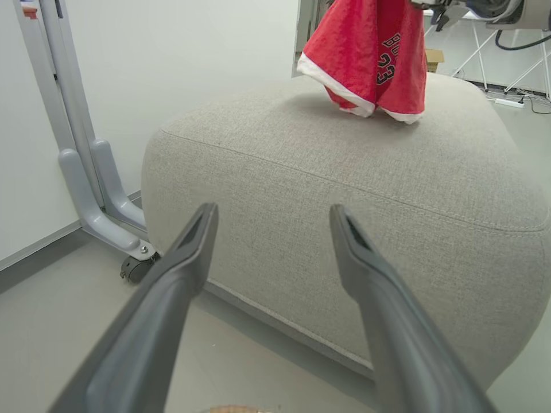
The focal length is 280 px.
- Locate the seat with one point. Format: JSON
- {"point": [356, 172]}
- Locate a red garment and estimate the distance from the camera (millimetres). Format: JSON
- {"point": [368, 57], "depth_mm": 340}
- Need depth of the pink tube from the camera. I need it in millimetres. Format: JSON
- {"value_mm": null}
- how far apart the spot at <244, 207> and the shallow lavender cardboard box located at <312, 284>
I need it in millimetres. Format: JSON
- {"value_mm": null}
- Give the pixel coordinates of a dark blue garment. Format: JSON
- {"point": null}
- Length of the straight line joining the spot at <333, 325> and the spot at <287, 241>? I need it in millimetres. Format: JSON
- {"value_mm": 122}
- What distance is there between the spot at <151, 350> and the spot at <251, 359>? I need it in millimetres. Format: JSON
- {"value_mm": 461}
